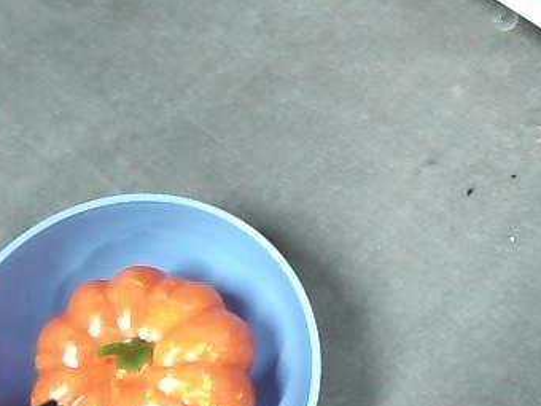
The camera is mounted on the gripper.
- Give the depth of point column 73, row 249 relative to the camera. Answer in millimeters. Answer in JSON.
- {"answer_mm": 299}
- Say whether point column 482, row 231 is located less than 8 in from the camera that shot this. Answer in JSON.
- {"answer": false}
